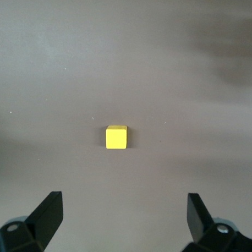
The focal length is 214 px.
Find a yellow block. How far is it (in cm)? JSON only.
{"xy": [117, 136], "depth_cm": 52.2}
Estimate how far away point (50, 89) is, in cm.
55.4
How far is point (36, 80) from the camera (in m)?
0.55
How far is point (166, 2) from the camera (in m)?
0.51
